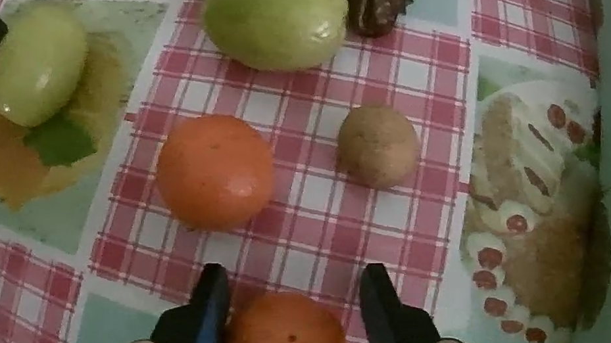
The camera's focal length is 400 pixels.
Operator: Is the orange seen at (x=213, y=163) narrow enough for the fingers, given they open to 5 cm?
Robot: Yes
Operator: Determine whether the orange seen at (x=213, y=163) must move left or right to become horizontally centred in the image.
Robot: Right
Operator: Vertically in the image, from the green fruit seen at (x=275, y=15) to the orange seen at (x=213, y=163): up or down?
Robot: Down
